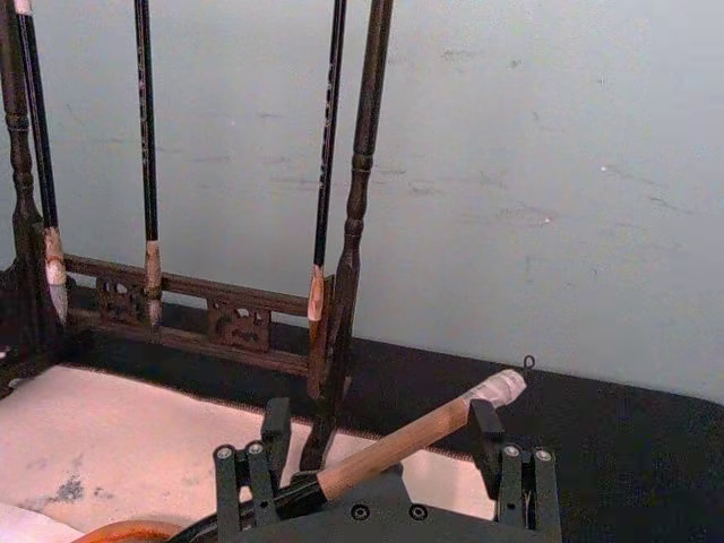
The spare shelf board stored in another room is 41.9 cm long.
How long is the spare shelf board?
41.9 cm

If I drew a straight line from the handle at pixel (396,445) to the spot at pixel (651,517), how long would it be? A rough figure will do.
Around 0.21 meters.

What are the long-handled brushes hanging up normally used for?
They are normally used for calligraphy or painting with ink.

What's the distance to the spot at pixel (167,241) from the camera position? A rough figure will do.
Around 0.50 meters.

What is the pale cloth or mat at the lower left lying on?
A black surface

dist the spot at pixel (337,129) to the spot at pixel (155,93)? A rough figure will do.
Around 0.19 meters.

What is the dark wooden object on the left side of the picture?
A brush stand

